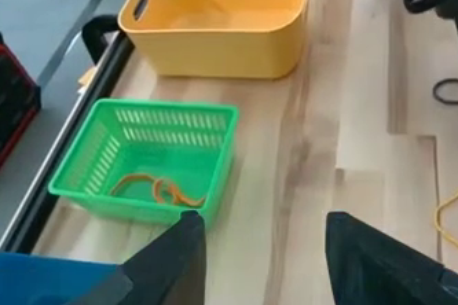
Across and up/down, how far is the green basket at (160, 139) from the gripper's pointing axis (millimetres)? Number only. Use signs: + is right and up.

-80, -89

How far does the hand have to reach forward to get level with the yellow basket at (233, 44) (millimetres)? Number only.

365

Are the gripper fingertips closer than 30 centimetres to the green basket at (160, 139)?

no

